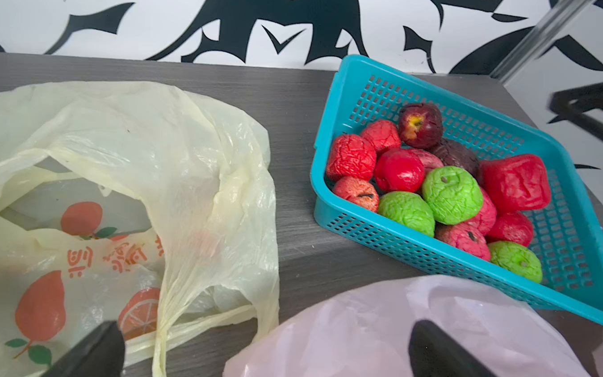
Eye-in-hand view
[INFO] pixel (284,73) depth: 57.2 centimeters
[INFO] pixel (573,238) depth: 43.1 centimeters
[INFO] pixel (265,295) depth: 32.7 centimeters
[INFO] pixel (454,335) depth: 26.6 centimeters
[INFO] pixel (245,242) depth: 33.0 centimeters
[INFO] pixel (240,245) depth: 32.7 centimeters
